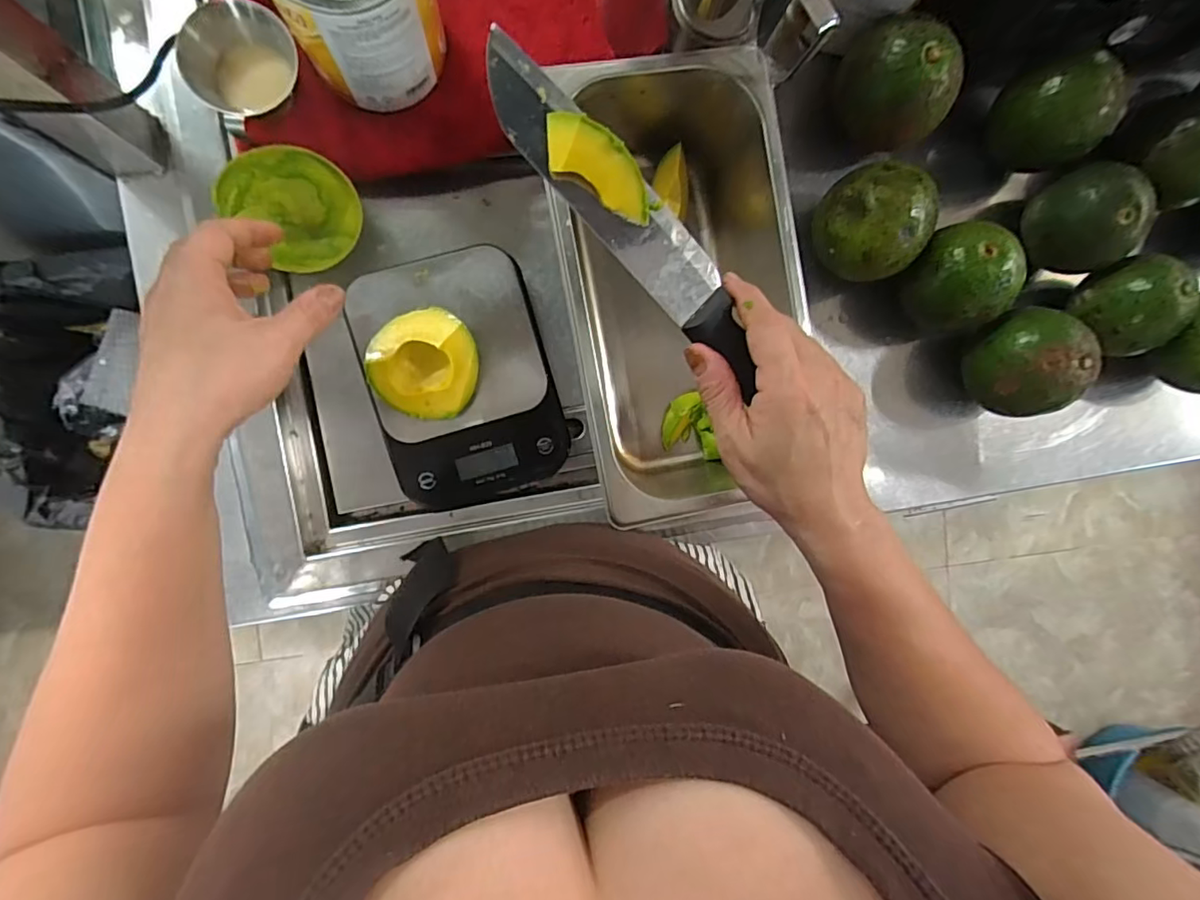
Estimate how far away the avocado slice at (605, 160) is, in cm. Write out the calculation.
Opposite edges: (546, 135), (663, 205)
True span ≈ 6.4 cm
Span in the image = sqrt((663 - 546)^2 + (205 - 135)^2) = 136 px
Focal length ≈ 570 px
Depth = focal length * true span / span in the image = 570 * 6.4 / 136 = 26.8 cm
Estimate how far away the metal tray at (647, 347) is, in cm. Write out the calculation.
Opposite edges: (647, 57), (720, 519)
True span ≈ 37.2 cm
Span in the image = sqrt((720 - 647)^2 + (519 - 57)^2) = 468 px
Depth = focal length * true span / span in the image = 570 * 37.2 / 468 = 45.3 cm
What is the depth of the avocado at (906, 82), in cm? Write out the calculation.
Opposite edges: (898, 14), (898, 150)
True span ≈ 10.4 cm
Span in the image = 150 - 14 = 136 px
Depth = focal length * true span / span in the image = 570 * 10.4 / 136 = 43.6 cm
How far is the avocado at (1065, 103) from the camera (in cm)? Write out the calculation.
Opposite edges: (985, 145), (1129, 82)
True span ≈ 12.4 cm
Span in the image = sqrt((1129 - 985)^2 + (145 - 82)^2) = 157 px
Depth = focal length * true span / span in the image = 570 * 12.4 / 157 = 45.0 cm
